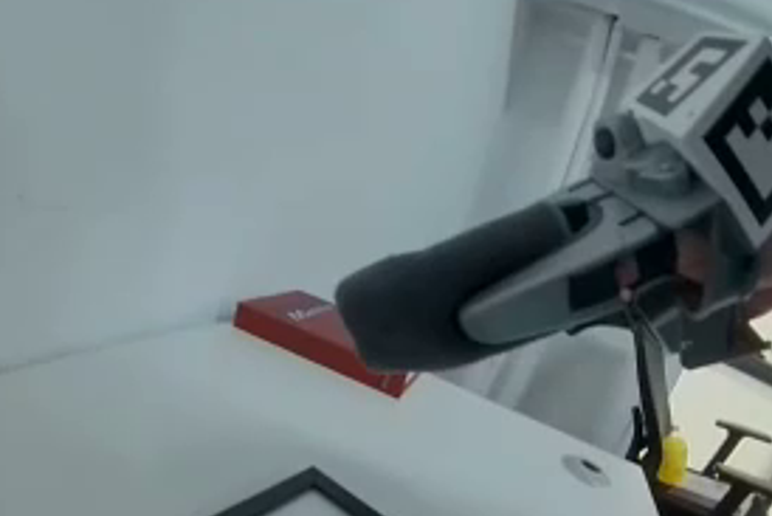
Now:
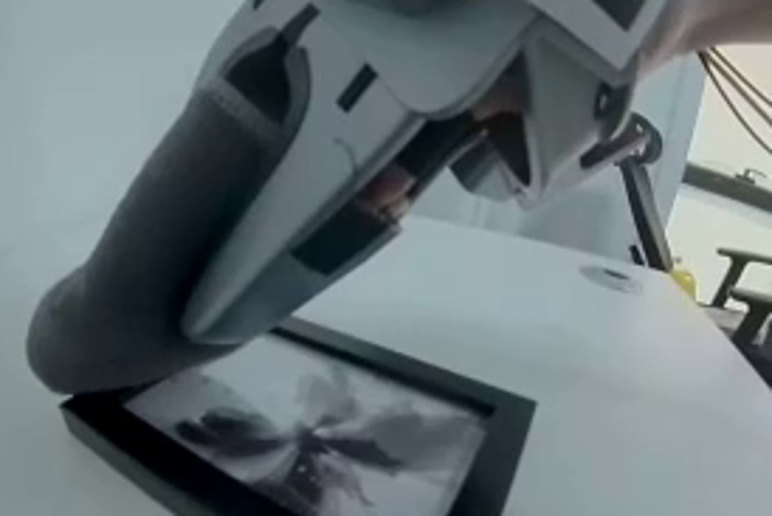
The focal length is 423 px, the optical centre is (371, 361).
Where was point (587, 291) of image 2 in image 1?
[562, 481]
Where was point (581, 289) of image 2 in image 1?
[558, 477]
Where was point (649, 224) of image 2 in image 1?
[652, 392]
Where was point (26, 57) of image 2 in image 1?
[165, 192]
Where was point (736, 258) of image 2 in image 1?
[733, 431]
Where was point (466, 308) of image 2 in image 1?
[460, 490]
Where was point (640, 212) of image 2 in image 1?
[646, 381]
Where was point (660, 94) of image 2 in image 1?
hidden
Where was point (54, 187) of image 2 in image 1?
[160, 297]
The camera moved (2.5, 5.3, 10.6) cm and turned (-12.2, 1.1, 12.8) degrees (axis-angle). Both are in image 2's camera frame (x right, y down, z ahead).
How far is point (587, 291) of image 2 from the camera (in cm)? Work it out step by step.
In image 1: (562, 481)
Lens distortion: too large to triangulate
Depth by eye ~ 34.7 cm
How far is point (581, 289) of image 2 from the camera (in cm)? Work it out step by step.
In image 1: (558, 477)
Lens distortion: too large to triangulate
Depth by eye ~ 35.3 cm
